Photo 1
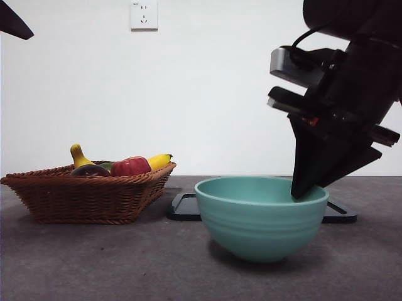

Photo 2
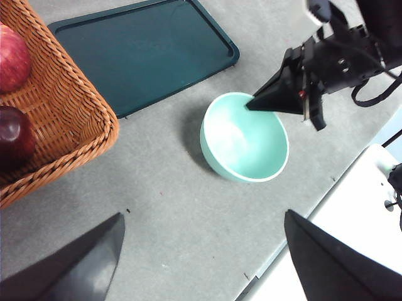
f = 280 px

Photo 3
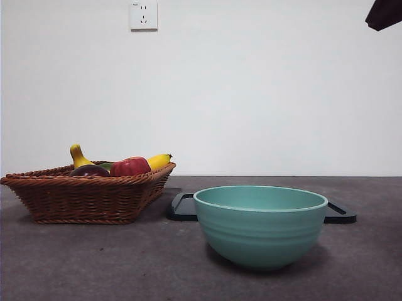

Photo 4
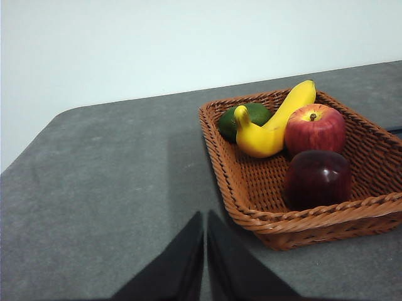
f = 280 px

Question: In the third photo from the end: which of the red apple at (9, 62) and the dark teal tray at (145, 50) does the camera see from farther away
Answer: the dark teal tray

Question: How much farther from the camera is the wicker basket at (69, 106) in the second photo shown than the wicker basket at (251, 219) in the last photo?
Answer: 4.0 inches

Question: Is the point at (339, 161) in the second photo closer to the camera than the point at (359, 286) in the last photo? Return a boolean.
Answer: false

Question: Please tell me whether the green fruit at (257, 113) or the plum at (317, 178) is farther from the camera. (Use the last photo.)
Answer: the green fruit

